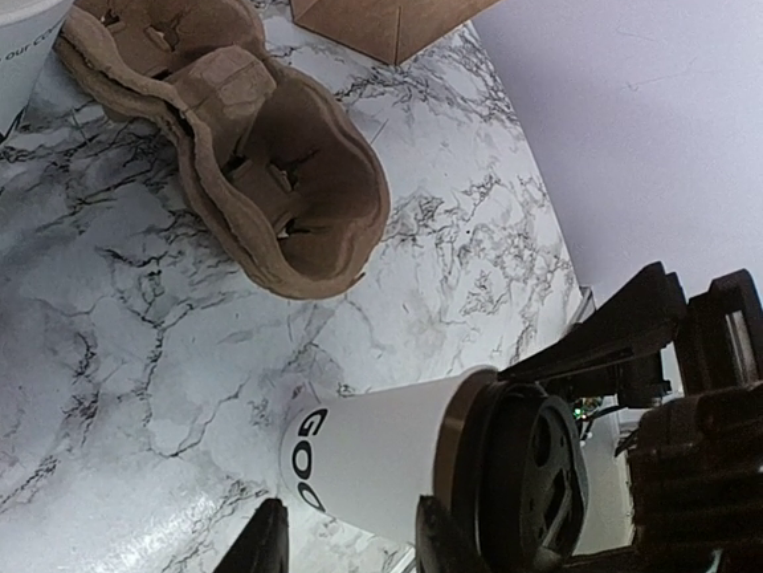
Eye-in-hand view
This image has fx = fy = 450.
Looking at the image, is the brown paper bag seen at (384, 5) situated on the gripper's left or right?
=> right
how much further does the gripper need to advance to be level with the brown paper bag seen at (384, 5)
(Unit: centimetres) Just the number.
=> 28.8
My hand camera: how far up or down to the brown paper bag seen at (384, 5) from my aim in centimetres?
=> up 15.4
